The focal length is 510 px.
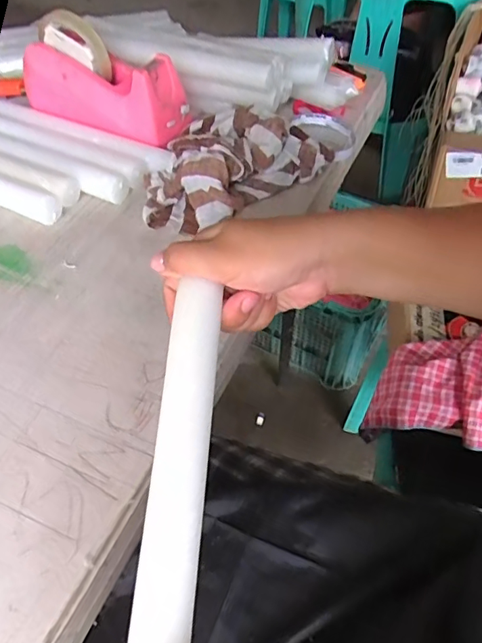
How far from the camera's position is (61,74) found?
538 millimetres

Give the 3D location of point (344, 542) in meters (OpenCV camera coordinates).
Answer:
(0.089, 0.190, 0.442)

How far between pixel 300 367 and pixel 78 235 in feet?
2.784

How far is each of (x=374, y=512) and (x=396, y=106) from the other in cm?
99.3

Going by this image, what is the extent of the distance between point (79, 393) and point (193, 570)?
0.563 ft

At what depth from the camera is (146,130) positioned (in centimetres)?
53.2

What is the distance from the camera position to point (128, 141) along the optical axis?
1.770 ft

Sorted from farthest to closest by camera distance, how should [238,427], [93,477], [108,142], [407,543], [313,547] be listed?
[238,427] > [108,142] > [313,547] > [407,543] > [93,477]

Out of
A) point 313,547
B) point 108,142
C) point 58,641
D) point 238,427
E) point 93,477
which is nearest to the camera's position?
point 58,641

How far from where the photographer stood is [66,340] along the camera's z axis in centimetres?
40.6

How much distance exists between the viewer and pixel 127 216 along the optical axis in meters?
0.498

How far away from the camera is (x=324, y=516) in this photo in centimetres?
46.3

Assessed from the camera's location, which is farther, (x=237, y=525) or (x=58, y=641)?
(x=237, y=525)

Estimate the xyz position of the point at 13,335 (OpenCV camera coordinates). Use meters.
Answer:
(-0.181, 0.011, 0.408)

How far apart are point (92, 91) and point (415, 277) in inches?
15.70

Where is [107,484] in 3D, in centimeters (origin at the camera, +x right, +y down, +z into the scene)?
(-8.6, 10.5, 33.0)

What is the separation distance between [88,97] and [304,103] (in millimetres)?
252

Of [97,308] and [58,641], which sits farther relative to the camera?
[97,308]

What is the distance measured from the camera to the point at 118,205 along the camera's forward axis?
50.8cm

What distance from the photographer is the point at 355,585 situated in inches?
16.28

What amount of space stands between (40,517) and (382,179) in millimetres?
1285

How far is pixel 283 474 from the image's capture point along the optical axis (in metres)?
0.524

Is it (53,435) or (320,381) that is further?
(320,381)
